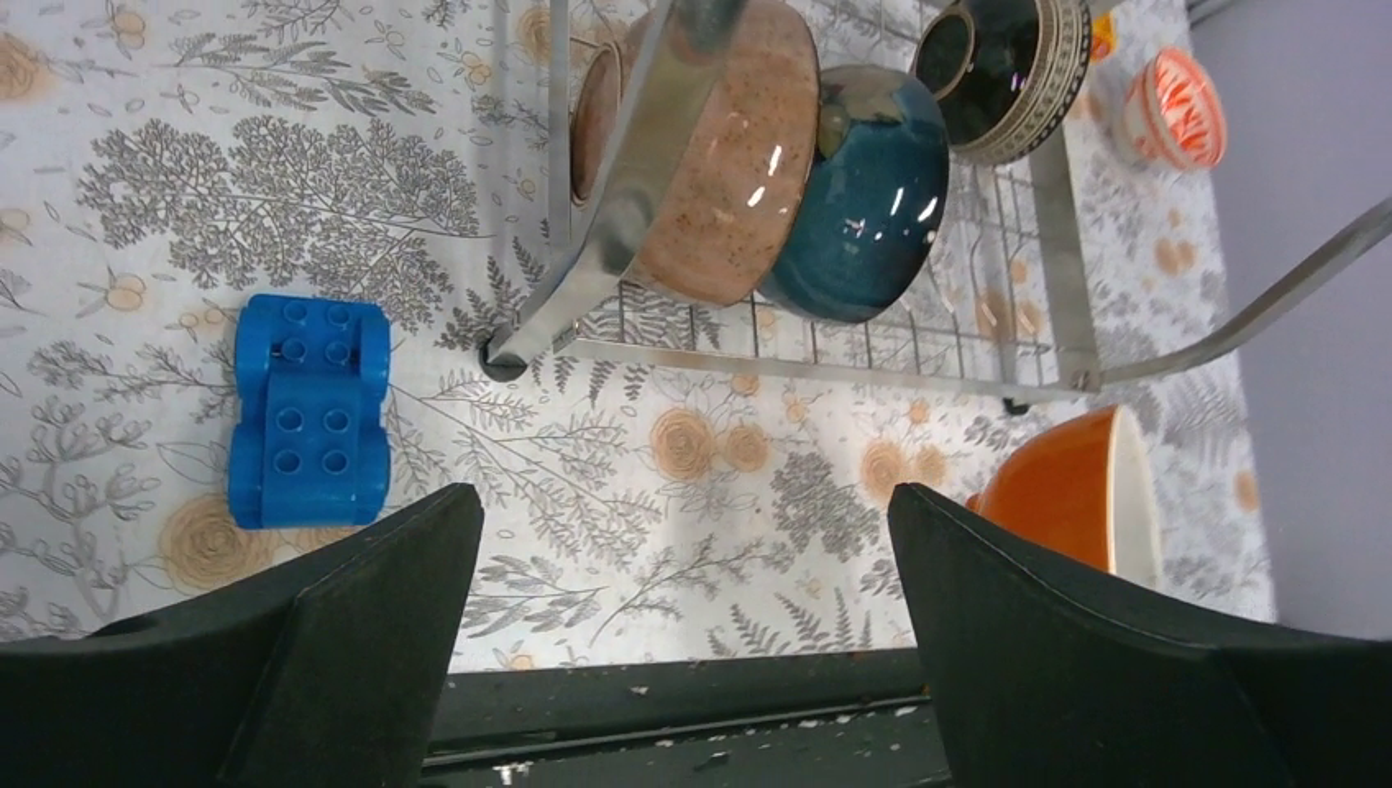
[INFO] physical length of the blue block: 0.093 m.
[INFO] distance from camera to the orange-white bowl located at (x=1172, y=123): 0.654 m.
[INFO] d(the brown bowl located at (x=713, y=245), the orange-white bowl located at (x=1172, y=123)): 0.621 m.
